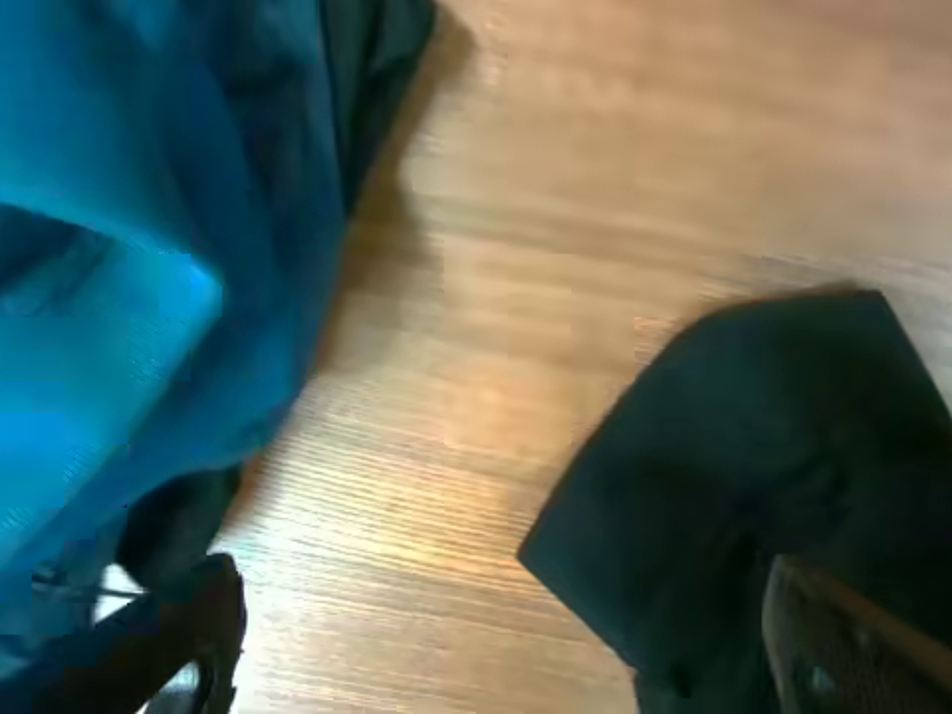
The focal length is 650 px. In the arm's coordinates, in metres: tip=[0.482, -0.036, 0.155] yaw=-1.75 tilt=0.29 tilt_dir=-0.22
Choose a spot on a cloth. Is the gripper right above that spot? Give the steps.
Cloth: at (121, 157)
Spot straight below the gripper: (502, 373)
Gap right in the picture ≈ -0.082 m
Gap up in the picture ≈ 0.067 m
Picture right, in the arm's axes = (cos(yaw), sin(yaw)) = (cos(-1.75), sin(-1.75)) = (-0.178, -0.984)
Picture up, in the arm's axes = (-sin(yaw), cos(yaw)) = (0.984, -0.178)
Move = gap right × picture right + gap up × picture up = -0.082 × (-0.178, -0.984) + 0.067 × (0.984, -0.178) = (0.081, 0.069) m
Goal = tip + move = (0.482, -0.036) + (0.081, 0.069) = (0.563, 0.033) m
Distance to move = √(0.081² + 0.069²) = 0.106 m
Lined up (within 0.02 m)? 0.106 ≥ 0.02, so no
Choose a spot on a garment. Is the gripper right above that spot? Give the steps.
Garment: at (778, 445)
Spot straight below the gripper: (502, 373)
Gap right in the picture ≈ 0.111 m
Gap up in the picture ≈ -0.027 m
Picture right, in the arm's axes = (cos(yaw), sin(yaw)) = (cos(-1.75), sin(-1.75)) = (-0.178, -0.984)
Picture up, in the arm's axes = (-sin(yaw), cos(yaw)) = (0.984, -0.178)
Move = gap right × picture right + gap up × picture up = 0.111 × (-0.178, -0.984) + (-0.027) × (0.984, -0.178) = (-0.046, -0.104) m
Goal = tip + move = (0.482, -0.036) + (-0.046, -0.104) = (0.436, -0.140) m
Distance to move = √((-0.046)² + (-0.104)²) = 0.114 m
Lined up (within 0.02 m)? 0.114 ≥ 0.02, so no
